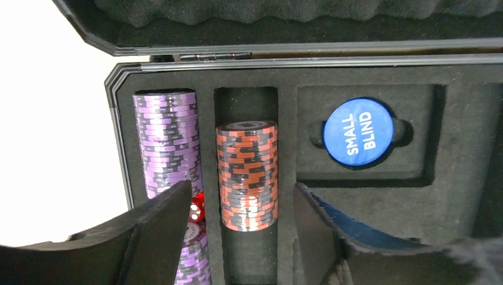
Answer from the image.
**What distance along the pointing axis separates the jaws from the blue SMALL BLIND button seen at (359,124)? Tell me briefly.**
About 4.7 cm.

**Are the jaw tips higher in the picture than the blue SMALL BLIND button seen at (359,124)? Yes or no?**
No.

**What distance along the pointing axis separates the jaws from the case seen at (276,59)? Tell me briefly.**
About 5.8 cm.

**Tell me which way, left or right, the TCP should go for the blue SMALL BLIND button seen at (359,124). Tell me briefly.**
Right, that's it.

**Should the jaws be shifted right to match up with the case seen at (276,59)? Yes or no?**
Yes

